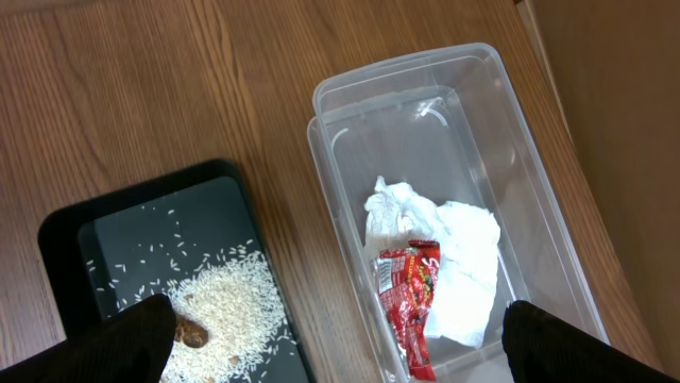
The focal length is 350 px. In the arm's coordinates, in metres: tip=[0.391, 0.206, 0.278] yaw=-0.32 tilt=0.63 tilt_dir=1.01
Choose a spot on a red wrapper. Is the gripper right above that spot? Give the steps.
Red wrapper: at (407, 266)
Spot straight below the gripper: (294, 263)
Error right in the picture ≈ 0.104 m
Error up in the picture ≈ 0.001 m
Picture right, in the arm's axes = (cos(yaw), sin(yaw)) = (cos(-0.32), sin(-0.32)) = (0.949, -0.315)
Picture up, in the arm's axes = (-sin(yaw), cos(yaw)) = (0.315, 0.949)
Move = error right × picture right + error up × picture up = 0.104 × (0.949, -0.315) + 0.001 × (0.315, 0.949) = (0.099, -0.032) m
New position = tip + move = (0.391, 0.206) + (0.099, -0.032) = (0.490, 0.174) m
Distance to move = √(0.099² + (-0.032)²) = 0.104 m
Lined up (within 0.02 m)? 0.104 ≥ 0.02, so no
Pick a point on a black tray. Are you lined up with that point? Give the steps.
Black tray: at (102, 232)
Spot straight below the gripper: (294, 263)
Error right in the picture ≈ -0.193 m
Error up in the picture ≈ 0.029 m
Picture right, in the arm's axes = (cos(yaw), sin(yaw)) = (cos(-0.32), sin(-0.32)) = (0.949, -0.315)
Picture up, in the arm's axes = (-sin(yaw), cos(yaw)) = (0.315, 0.949)
Move = error right × picture right + error up × picture up = -0.193 × (0.949, -0.315) + 0.029 × (0.315, 0.949) = (-0.174, 0.088) m
New position = tip + move = (0.391, 0.206) + (-0.174, 0.088) = (0.217, 0.294) m
Distance to move = √((-0.174)² + 0.088²) = 0.195 m
Lined up (within 0.02 m)? 0.195 ≥ 0.02, so no
